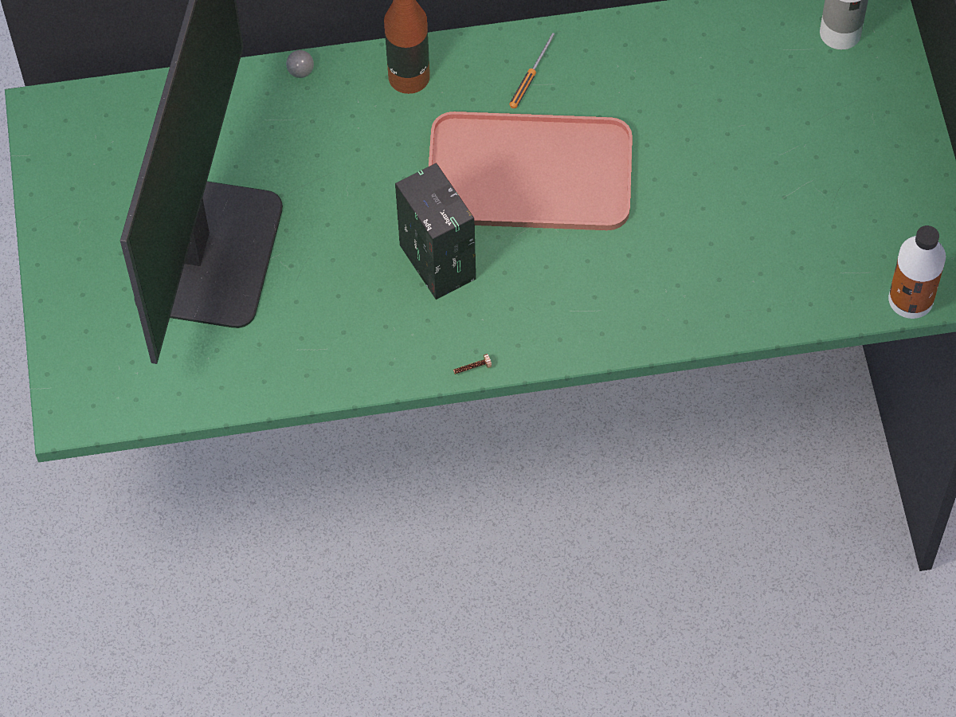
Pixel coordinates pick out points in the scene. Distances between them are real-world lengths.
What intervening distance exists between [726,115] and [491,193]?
35.8 cm

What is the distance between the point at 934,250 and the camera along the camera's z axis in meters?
3.530

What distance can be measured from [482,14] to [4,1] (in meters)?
0.761

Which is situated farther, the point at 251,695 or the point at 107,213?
the point at 251,695

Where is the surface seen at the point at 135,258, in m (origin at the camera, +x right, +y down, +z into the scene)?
(-0.416, -0.121, 3.253)

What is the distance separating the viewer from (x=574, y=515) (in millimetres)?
4444

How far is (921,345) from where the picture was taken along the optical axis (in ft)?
13.597

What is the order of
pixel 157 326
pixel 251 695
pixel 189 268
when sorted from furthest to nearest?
pixel 251 695, pixel 189 268, pixel 157 326

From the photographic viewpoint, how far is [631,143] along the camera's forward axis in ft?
12.380

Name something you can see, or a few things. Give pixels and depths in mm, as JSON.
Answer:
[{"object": "box", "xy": [436, 230], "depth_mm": 3535}, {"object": "bolt", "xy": [475, 365], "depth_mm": 3612}]

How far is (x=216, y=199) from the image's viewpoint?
3.743 metres

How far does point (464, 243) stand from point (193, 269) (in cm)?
39.0

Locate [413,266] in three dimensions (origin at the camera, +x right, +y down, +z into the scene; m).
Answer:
(-0.088, -0.127, 3.697)

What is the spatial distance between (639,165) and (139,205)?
0.837 meters

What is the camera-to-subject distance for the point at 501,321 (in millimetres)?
3656

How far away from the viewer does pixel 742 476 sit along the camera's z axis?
176.12 inches

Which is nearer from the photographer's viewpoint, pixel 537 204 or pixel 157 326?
pixel 157 326

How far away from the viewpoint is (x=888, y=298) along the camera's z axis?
12.025 feet
